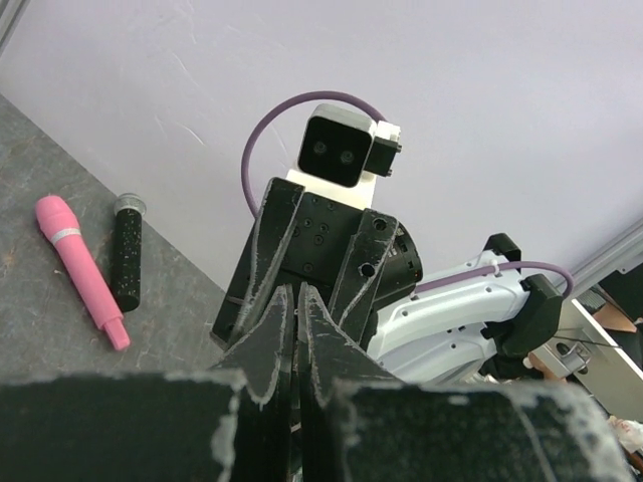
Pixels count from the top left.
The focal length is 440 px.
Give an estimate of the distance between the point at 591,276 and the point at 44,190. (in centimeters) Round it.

91 centimeters

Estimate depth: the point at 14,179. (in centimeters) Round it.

60 centimeters

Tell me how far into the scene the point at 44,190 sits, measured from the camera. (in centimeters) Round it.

63 centimeters

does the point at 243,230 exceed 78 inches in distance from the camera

No

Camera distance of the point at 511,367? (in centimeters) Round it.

52 centimeters

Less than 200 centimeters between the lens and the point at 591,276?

Yes

